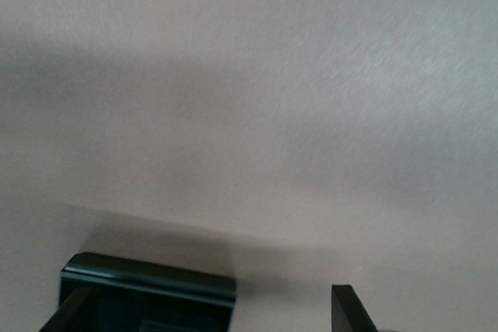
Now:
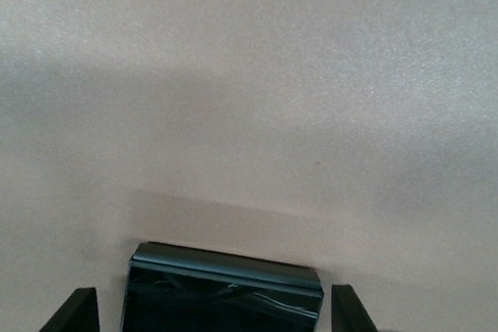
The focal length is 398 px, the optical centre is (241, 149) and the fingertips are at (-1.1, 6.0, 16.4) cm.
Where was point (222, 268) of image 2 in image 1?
[147, 278]
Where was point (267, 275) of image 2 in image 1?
[187, 284]
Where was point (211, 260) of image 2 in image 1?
[140, 270]
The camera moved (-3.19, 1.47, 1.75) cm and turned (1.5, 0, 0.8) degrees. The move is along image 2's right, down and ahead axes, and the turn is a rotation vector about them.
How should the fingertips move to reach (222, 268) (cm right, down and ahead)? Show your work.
Match in image 1: (147, 278)
Lens distortion: small
Without the rotation = (147, 278) rotated by (-1.5, 0, -0.8) degrees = (148, 291)
Disparity in x = 148 − 222 = -74 px
Pixels from centre = 148 − 241 = -93 px
Depth = (focal length × move right − pixels from centre × move ahead) ÷ disparity = (398 × (-3.19) − (-93) × 1.75) ÷ (-74) = (-1269.62 − (-162.75)) ÷ (-74) = -1106.87 ÷ (-74) = 15.0 cm
Right of the camera = (x − centre x) × depth ÷ focal length = (222 − 241) × 15.0 ÷ 398 = -0.7 cm
Down from the camera = (y − centre y) × depth ÷ focal length = (268 − 149) × 15.0 ÷ 398 = 4.5 cm
From the fingertips = (right, down, depth) − fingertips = (-0.7, 4.5, 15.0) − (-1.1, 6.0, 16.4) = (0.4, -1.5, -1.4) cm
Would closing now pinch that exact spot? maybe
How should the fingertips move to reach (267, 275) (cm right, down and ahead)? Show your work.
Match in image 1: (187, 284)
Lens distortion: small
Without the rotation = (187, 284) rotated by (-1.5, 0, -0.8) degrees = (188, 296)
Disparity in x = 188 − 267 = -79 px
Pixels from centre = 188 − 241 = -53 px
Depth = (focal length × move right − pixels from centre × move ahead) ÷ disparity = (398 × (-3.19) − (-53) × 1.75) ÷ (-79) = (-1269.62 − (-92.75)) ÷ (-79) = -1176.87 ÷ (-79) = 14.9 cm
Right of the camera = (x − centre x) × depth ÷ focal length = (267 − 241) × 14.9 ÷ 398 = 1.0 cm
Down from the camera = (y − centre y) × depth ÷ focal length = (275 − 149) × 14.9 ÷ 398 = 4.7 cm
From the fingertips = (right, down, depth) − fingertips = (1.0, 4.7, 14.9) − (-1.1, 6.0, 16.4) = (2.1, -1.3, -1.5) cm
Would closing now pinch that exact spot? maybe
